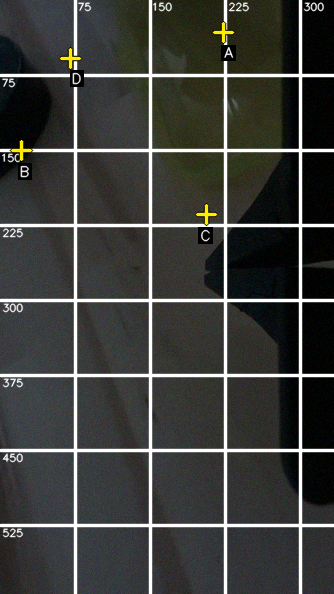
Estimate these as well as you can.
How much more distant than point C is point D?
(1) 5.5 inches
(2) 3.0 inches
2
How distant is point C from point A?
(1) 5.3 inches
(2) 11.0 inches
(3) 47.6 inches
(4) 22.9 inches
1
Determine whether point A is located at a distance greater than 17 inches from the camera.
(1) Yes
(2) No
2
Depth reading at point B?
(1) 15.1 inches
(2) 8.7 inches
2
